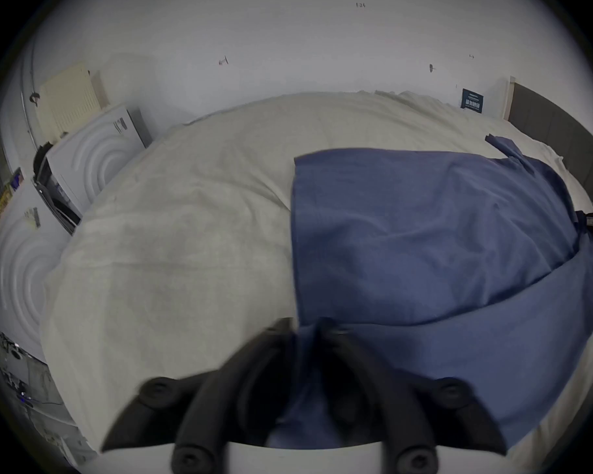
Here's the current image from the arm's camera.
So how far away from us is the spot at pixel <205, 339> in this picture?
4.3 inches
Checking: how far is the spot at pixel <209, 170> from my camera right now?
10.0 inches
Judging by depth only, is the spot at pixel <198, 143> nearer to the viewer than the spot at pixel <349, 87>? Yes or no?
yes
